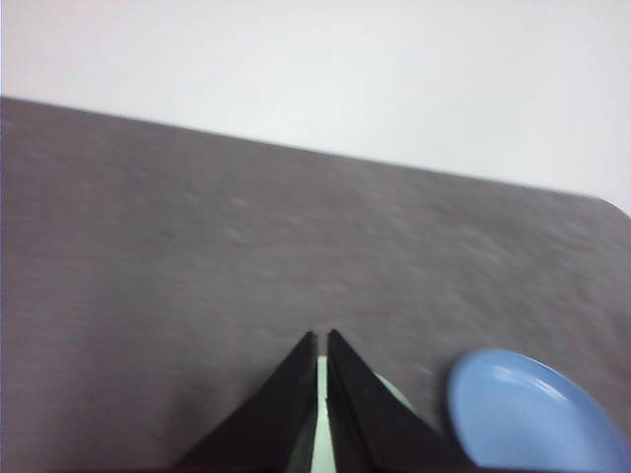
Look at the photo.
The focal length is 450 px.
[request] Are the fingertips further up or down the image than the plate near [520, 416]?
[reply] Up.
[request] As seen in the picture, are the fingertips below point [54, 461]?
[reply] No.
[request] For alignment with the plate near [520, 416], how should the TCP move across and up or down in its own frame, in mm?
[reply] Right 207 mm / down 273 mm.
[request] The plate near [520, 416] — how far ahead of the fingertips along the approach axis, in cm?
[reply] 27.4 cm.
